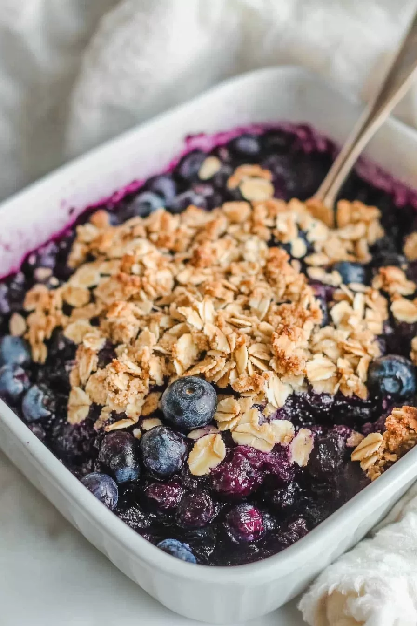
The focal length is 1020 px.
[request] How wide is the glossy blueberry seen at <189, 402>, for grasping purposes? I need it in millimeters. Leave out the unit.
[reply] 16
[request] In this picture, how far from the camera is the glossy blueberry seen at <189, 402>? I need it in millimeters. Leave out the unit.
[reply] 293
